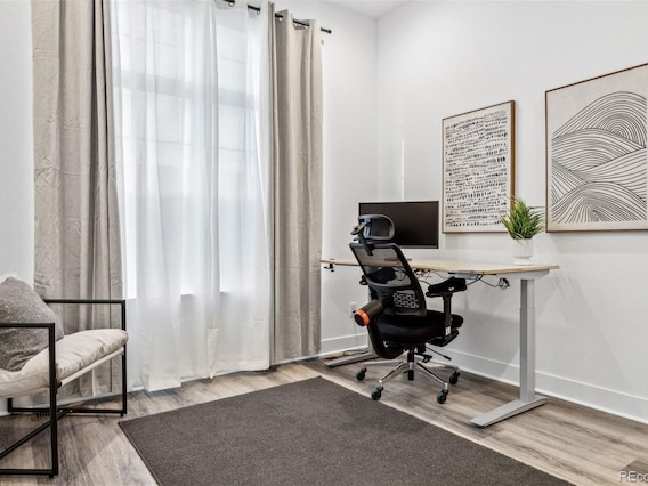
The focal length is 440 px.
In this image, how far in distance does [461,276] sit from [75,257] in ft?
8.01

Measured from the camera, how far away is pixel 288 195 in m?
3.54

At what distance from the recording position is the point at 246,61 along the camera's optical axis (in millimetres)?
3372

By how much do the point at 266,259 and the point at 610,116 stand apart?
8.09 ft

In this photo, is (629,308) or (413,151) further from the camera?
(413,151)

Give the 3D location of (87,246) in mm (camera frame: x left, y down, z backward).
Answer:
(1460, 24, -2711)

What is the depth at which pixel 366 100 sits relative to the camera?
4.19 m

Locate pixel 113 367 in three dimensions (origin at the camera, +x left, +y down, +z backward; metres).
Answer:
(1.34, 0.79, -2.79)

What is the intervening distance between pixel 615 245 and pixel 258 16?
9.87ft

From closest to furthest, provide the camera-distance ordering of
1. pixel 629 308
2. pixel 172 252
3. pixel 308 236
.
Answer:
pixel 629 308, pixel 172 252, pixel 308 236

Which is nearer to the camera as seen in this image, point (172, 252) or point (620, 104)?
point (620, 104)

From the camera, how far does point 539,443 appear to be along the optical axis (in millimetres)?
2193

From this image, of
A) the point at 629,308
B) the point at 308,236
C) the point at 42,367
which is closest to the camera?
the point at 42,367

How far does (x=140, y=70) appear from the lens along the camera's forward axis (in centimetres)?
292

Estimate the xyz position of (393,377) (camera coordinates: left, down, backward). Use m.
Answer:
(-0.46, 0.90, -2.92)

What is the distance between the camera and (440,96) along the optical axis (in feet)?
11.9

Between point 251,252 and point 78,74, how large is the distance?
5.30 ft

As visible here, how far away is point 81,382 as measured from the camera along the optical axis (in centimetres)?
274

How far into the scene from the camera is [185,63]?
312cm

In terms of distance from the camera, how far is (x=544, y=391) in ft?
9.49

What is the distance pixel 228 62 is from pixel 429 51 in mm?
1692

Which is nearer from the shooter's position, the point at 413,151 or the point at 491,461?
the point at 491,461

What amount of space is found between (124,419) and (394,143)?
307 centimetres
